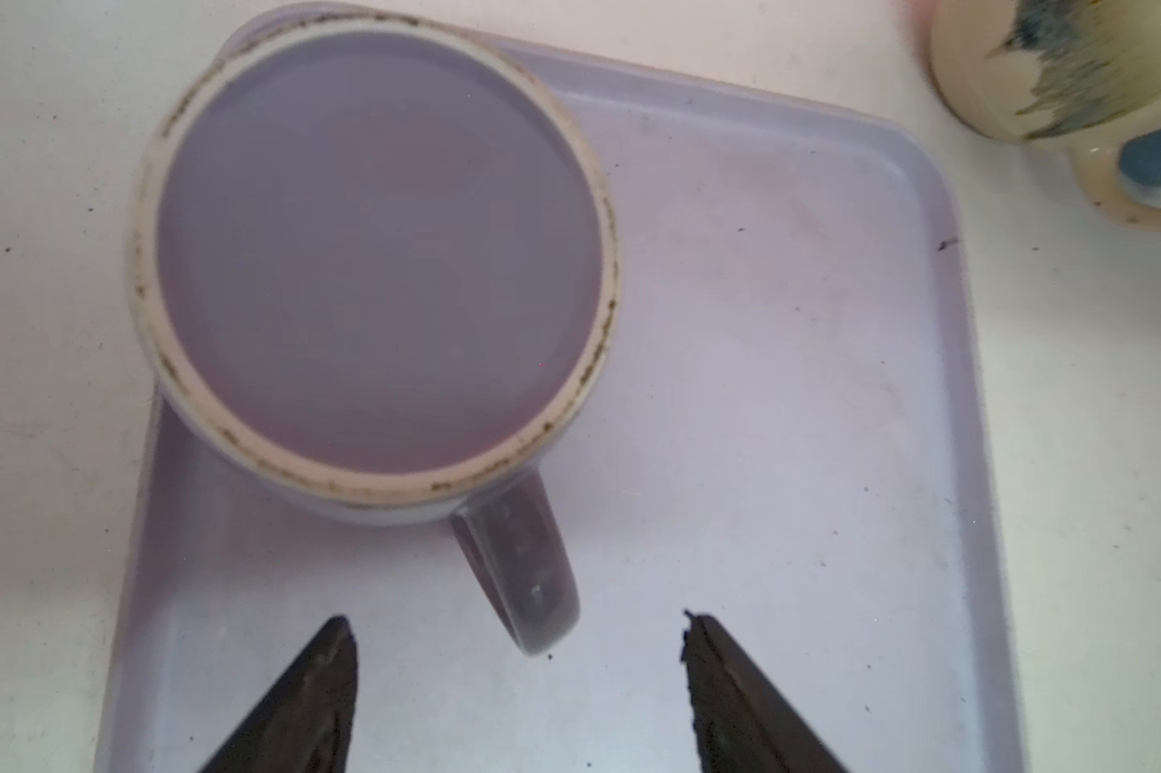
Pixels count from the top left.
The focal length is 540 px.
[request] Imagine arms parked at each side of the frame. Which arm, left or right, would need to stretch less to reach the lavender tray located at (789, 454)?
[reply] right
[request] If the lavender mug located at (379, 243) were dragged vertically to the bottom of the photo, would the bottom-right quarter contain it?
[reply] no
